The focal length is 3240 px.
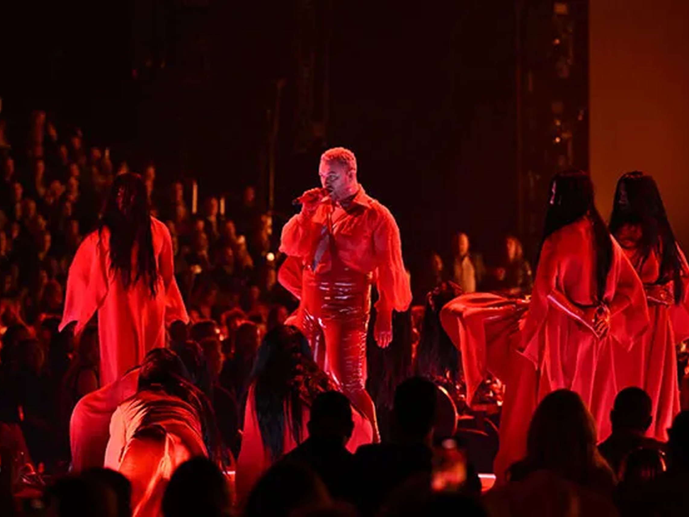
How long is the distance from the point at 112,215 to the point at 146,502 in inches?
226

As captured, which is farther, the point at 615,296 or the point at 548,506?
the point at 615,296

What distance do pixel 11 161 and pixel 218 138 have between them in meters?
9.93

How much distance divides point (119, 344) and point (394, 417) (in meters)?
8.28

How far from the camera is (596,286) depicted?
17.9 metres

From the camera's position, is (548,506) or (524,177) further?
(524,177)

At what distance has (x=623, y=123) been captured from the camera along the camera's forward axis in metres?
39.9

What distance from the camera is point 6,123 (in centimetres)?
3751

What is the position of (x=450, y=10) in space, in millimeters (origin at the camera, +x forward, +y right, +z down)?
(42519, 1387, -3247)

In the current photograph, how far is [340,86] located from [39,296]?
1055 cm

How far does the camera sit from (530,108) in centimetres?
4090

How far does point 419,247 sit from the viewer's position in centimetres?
4252

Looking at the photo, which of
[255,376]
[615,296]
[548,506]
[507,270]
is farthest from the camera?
[507,270]

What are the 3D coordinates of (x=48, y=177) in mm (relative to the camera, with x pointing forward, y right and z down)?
(35894, -3283, -900)

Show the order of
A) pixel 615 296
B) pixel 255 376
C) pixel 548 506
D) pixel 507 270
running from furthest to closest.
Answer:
pixel 507 270
pixel 615 296
pixel 255 376
pixel 548 506

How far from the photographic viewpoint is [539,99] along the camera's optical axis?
40.7m

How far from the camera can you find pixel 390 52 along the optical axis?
1686 inches

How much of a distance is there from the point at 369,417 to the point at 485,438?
68.2 inches

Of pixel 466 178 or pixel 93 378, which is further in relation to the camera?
pixel 466 178

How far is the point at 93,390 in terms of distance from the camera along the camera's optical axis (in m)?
20.8

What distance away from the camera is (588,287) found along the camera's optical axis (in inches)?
707

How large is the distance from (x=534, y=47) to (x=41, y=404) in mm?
20202

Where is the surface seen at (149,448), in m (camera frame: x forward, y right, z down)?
(14.31, -0.86, 0.84)
